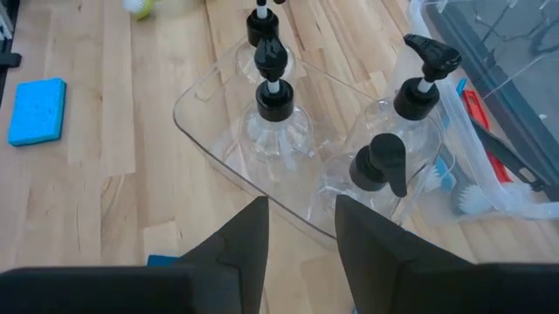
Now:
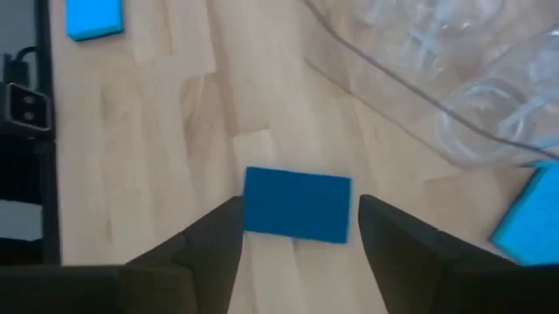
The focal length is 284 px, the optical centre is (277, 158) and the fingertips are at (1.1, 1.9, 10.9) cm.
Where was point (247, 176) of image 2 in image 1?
[149, 262]
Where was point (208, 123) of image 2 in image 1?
[123, 215]
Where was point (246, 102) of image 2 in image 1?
[158, 198]
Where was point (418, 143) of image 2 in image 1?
[295, 230]
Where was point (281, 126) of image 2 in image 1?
[185, 218]
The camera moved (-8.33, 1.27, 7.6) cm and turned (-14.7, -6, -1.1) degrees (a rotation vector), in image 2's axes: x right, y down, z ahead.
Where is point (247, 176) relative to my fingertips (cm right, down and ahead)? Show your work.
In image 1: (149, 262)
Lens distortion: small
With the camera's turn undone = (149, 262) rotated by (14.7, 6, 1.1) degrees = (188, 181)
Disparity in x = 188 - 247 = -59 px
Pixels from centre = 188 - 277 = -89 px
Depth = (focal length × move right - pixels from centre × move ahead) / disparity = (284 × (-8.33) - (-89) × 7.6) / (-59) = (-2365.72 - (-676.4)) / (-59) = -1689.32 / (-59) = 28.6 cm
Right of the camera = (x - centre x) × depth / focal length = (247 - 277) × 28.6 / 284 = -3.0 cm
Down from the camera = (y - centre y) × depth / focal length = (176 - 158) × 28.6 / 284 = 1.8 cm
From the fingertips = (right, down, depth) - fingertips = (-3.0, 1.8, 28.6) - (1.1, 1.9, 10.9) = (-4.1, -0.1, 17.7) cm
Between the fingers? no
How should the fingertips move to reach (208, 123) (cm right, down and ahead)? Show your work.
In image 1: (123, 215)
Lens distortion: small
With the camera's turn undone = (123, 215) rotated by (14.7, 6, 1.1) degrees = (161, 138)
Disparity in x = 161 - 208 = -47 px
Pixels from centre = 161 - 277 = -116 px
Depth = (focal length × move right - pixels from centre × move ahead) / disparity = (284 × (-8.33) - (-116) × 7.6) / (-47) = (-2365.72 - (-881.6)) / (-47) = -1484.12 / (-47) = 31.6 cm
Right of the camera = (x - centre x) × depth / focal length = (208 - 277) × 31.6 / 284 = -7.7 cm
Down from the camera = (y - centre y) × depth / focal length = (123 - 158) × 31.6 / 284 = -3.9 cm
From the fingertips = (right, down, depth) - fingertips = (-7.7, -3.9, 31.6) - (1.1, 1.9, 10.9) = (-8.8, -5.8, 20.7) cm
Between the fingers? no
